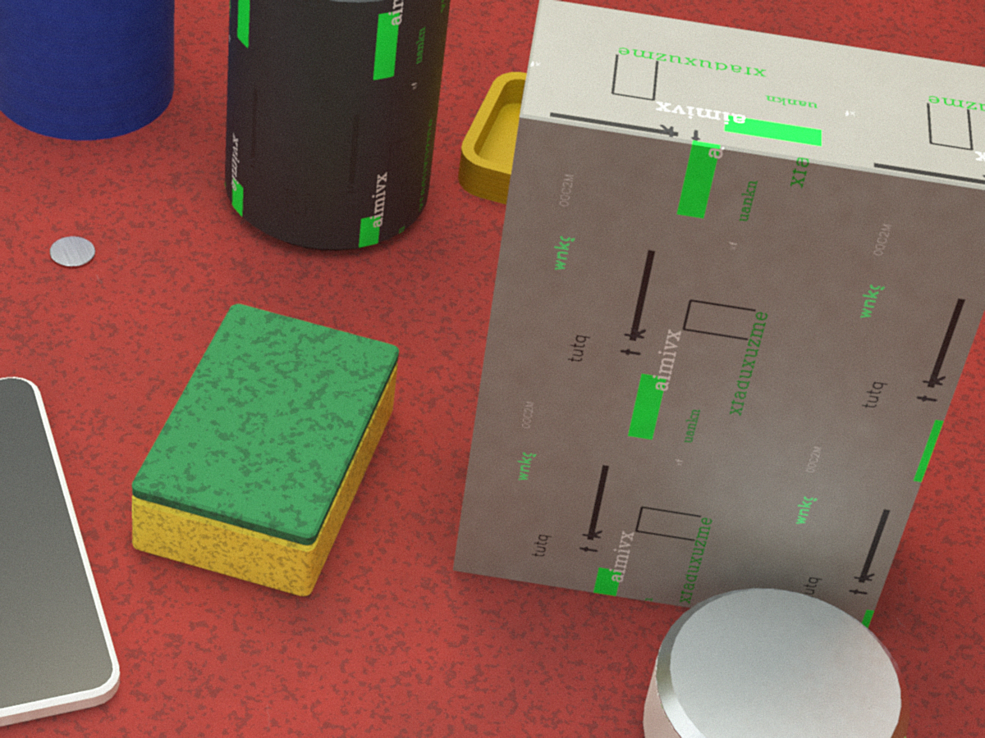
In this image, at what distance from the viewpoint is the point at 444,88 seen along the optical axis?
96.5 cm

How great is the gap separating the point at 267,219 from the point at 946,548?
0.30 meters

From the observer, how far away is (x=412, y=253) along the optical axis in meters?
0.88

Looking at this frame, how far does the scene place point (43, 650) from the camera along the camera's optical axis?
0.70m

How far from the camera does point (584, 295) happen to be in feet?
2.16

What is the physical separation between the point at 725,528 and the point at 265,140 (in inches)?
9.92

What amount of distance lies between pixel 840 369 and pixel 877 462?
44mm

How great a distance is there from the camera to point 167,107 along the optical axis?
93.2cm

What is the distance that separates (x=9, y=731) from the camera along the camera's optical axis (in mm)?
685

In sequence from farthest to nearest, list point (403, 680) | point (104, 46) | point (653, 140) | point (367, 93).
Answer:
1. point (104, 46)
2. point (367, 93)
3. point (403, 680)
4. point (653, 140)

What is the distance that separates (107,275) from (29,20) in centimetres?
11.5

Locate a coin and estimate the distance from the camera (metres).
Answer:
(72, 252), 0.853 metres

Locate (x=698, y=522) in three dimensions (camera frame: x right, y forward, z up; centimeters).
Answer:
(7.1, 72.3, -5.3)

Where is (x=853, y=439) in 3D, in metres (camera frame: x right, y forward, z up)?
(0.118, 0.688, -0.023)

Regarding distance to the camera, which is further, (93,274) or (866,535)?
(93,274)

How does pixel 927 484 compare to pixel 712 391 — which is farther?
pixel 927 484

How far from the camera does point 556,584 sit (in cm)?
75.3

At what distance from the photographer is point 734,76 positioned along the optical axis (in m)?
0.64
